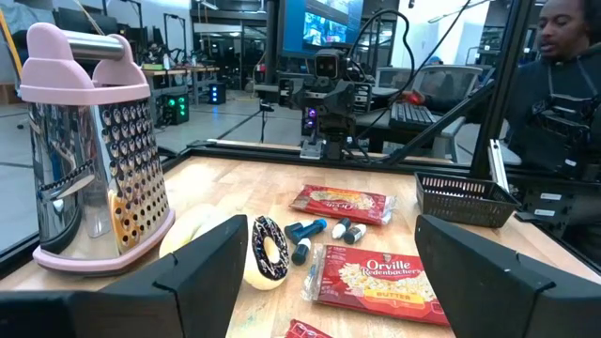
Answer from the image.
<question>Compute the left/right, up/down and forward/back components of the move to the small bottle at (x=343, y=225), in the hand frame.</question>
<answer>1.9 inches to the right; 7.0 inches down; 12.1 inches forward</answer>
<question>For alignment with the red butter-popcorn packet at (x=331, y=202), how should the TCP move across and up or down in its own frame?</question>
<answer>1.5 inches to the right; 7.0 inches down</answer>
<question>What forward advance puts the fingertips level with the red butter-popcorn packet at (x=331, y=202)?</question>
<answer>15.4 inches</answer>
